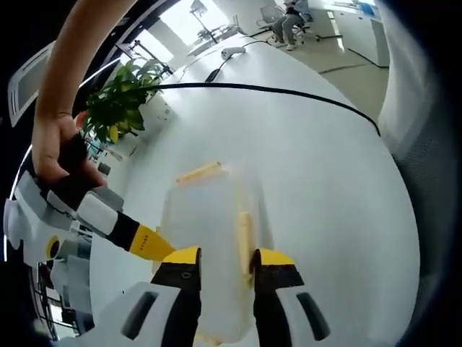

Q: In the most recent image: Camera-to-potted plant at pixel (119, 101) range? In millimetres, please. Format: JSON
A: {"result_mm": 363}
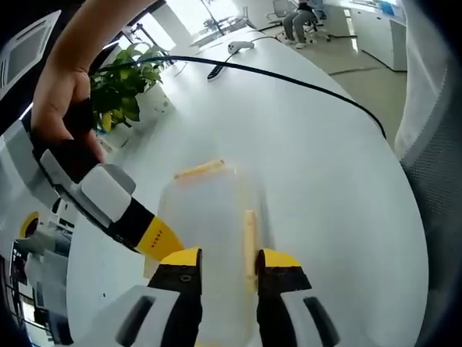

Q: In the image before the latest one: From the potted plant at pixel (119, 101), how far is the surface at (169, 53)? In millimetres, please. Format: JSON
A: {"result_mm": 3822}
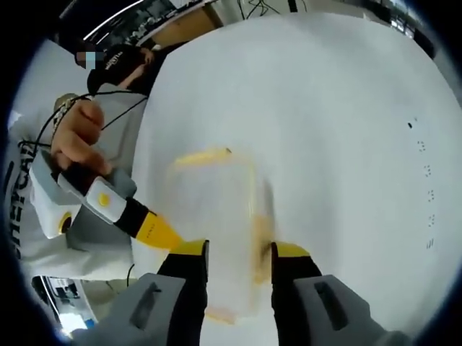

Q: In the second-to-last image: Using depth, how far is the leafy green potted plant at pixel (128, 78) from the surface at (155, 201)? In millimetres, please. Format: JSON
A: {"result_mm": 395}
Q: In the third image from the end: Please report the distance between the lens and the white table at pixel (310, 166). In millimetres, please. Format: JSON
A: {"result_mm": 181}
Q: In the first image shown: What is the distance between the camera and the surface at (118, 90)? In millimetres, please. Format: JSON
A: {"result_mm": 344}
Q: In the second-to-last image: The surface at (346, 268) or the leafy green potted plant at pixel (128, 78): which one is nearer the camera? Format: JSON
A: {"result": "surface at (346, 268)"}
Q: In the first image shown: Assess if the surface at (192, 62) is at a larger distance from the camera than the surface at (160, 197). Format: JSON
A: {"result": true}
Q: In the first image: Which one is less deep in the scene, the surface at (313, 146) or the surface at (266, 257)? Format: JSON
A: {"result": "surface at (266, 257)"}
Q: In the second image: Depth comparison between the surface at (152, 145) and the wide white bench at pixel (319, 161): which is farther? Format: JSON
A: {"result": "surface at (152, 145)"}
